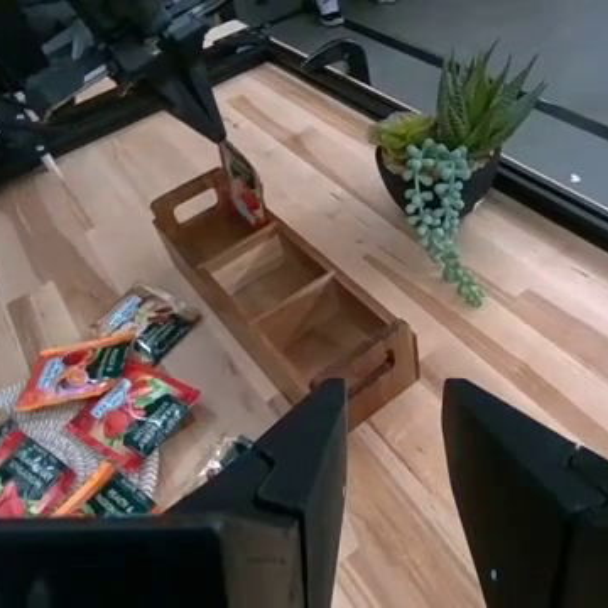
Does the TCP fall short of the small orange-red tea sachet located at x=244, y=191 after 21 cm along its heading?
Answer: yes
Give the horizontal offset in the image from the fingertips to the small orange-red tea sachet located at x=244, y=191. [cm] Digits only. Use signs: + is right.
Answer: -9.8
